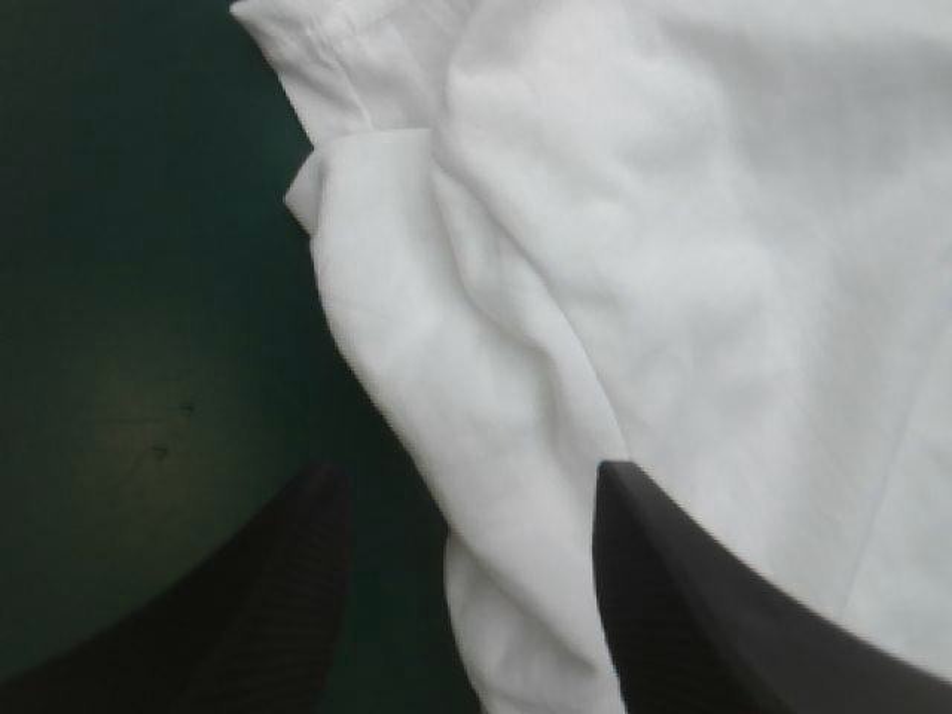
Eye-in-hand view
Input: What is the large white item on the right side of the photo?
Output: A piece of cloth
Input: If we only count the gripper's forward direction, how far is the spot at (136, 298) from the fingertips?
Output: The along-axis distance from the fingertips to the spot at (136, 298) works out to 10.1 centimetres.
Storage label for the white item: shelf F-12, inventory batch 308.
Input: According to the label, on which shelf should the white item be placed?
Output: Shelf F-12
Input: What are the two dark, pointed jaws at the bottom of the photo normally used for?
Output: They are normally used for gripping and holding objects.
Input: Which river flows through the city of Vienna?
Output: The Danube flows through Vienna.
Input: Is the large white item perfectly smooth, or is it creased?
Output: Creased
